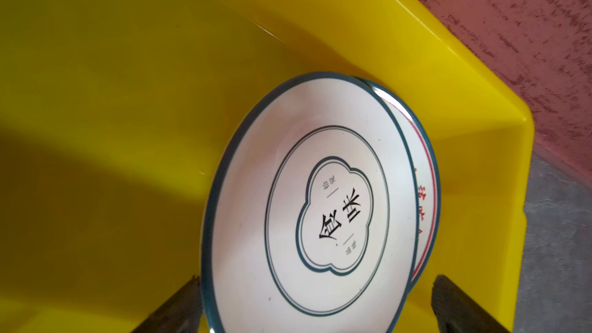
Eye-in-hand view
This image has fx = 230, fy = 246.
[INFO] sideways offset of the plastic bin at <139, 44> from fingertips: left by 12.0 cm
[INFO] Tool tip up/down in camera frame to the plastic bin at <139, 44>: up
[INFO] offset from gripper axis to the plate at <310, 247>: left by 0.4 cm, then down by 2.5 cm
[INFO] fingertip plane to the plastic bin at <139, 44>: 11.5 cm
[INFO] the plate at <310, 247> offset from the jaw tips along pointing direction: 4.6 cm
